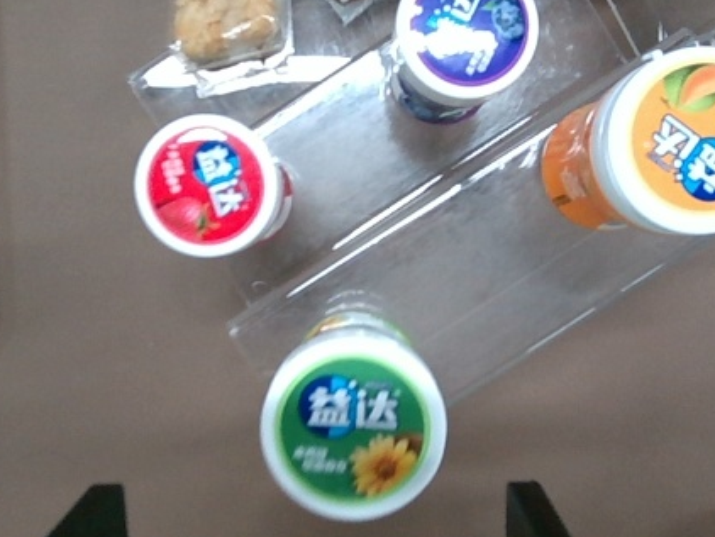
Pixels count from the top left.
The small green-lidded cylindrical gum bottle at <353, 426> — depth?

About 7.4 in.

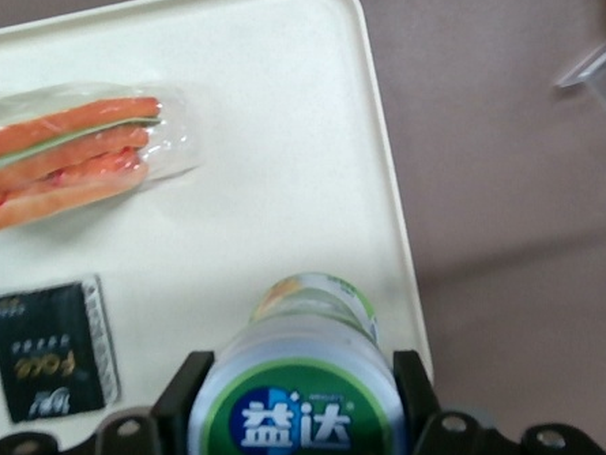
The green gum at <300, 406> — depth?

About 5.0 in.

